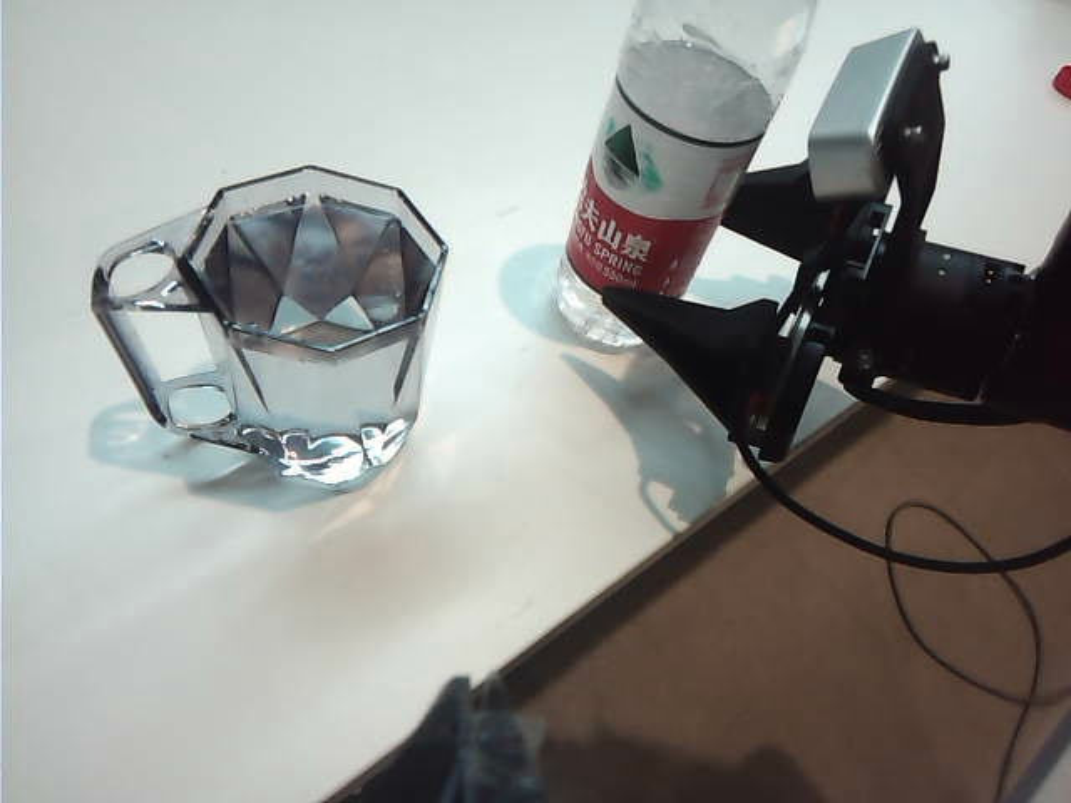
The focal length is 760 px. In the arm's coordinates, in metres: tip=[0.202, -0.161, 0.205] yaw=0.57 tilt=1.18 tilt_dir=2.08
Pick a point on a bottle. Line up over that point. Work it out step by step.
Bottle: pixel (708, 66)
Going straight down, the gripper lands: below the picture
Offset right in the picture ≈ 0.064 m
Offset up in the picture ≈ 0.223 m
Picture right, in the arm's axes = (cos(yaw), sin(yaw)) = (cos(0.57), sin(0.57)) = (0.842, 0.540)
Picture up, in the arm's axes = (-sin(yaw), cos(yaw)) = (-0.540, 0.842)
Move = offset right · picture right + offset up · picture up = 0.064 · (0.842, 0.540) + 0.223 · (-0.540, 0.842) = (-0.067, 0.222) m
New position = tip + move = (0.202, -0.161) + (-0.067, 0.222) = (0.135, 0.061) m
Distance to move = √((-0.067)² + 0.222²) = 0.232 m
Lined up to begin with (within 0.02 m)? 0.232 ≥ 0.02, so no
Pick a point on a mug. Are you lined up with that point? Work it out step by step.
Mug: pixel (307, 271)
Going straight down, the gripper lands: below the picture
Offset right in the picture ≈ -0.068 m
Offset up in the picture ≈ 0.184 m
Picture right, in the arm's axes = (cos(yaw), sin(yaw)) = (cos(0.57), sin(0.57)) = (0.842, 0.540)
Picture up, in the arm's axes = (-sin(yaw), cos(yaw)) = (-0.540, 0.842)
Move = offset right · picture right + offset up · picture up = -0.068 · (0.842, 0.540) + 0.184 · (-0.540, 0.842) = (-0.157, 0.118) m
New position = tip + move = (0.202, -0.161) + (-0.157, 0.118) = (0.045, -0.043) m
Distance to move = √((-0.157)² + 0.118²) = 0.196 m
Lined up (within 0.02 m)? 0.196 ≥ 0.02, so no
